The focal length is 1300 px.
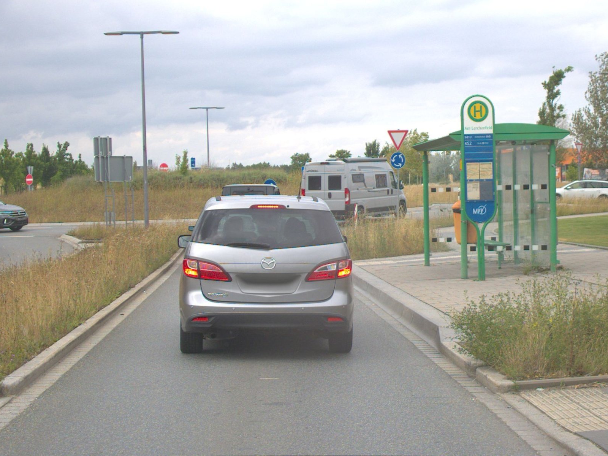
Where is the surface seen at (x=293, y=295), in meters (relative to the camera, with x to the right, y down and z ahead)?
(-0.10, 0.63, 12.23)

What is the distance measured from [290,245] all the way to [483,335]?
221 centimetres

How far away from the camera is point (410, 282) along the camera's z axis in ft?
71.6

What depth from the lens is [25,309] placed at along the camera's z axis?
49.3ft

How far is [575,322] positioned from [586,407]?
4.39 feet

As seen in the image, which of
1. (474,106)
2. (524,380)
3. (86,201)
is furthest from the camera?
(86,201)

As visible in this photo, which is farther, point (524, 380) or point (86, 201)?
point (86, 201)

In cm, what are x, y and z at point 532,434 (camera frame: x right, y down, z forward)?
(150, 134, 852)

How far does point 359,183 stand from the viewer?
4852 centimetres

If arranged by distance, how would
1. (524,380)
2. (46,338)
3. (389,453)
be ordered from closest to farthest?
(389,453), (524,380), (46,338)

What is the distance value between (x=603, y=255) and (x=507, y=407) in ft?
57.3

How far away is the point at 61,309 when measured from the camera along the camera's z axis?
51.8ft

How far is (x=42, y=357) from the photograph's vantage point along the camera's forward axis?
39.7 ft

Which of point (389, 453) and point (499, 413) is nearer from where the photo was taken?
point (389, 453)

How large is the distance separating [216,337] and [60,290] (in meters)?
4.93

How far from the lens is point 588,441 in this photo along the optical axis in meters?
8.07

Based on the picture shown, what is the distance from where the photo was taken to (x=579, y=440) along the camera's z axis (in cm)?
826

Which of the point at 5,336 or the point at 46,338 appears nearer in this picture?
the point at 5,336

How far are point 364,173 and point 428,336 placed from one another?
112 feet

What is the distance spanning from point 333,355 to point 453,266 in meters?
13.5

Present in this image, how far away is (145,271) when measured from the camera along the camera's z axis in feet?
78.1

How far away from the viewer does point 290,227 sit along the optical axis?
12490 mm

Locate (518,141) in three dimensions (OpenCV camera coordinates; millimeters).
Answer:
(3511, -1408, 21310)
